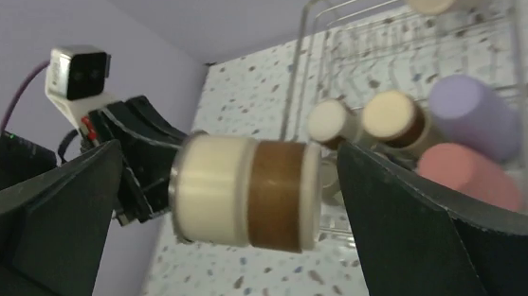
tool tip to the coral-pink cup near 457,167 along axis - 10.0 centimeters
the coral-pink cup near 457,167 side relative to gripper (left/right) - right
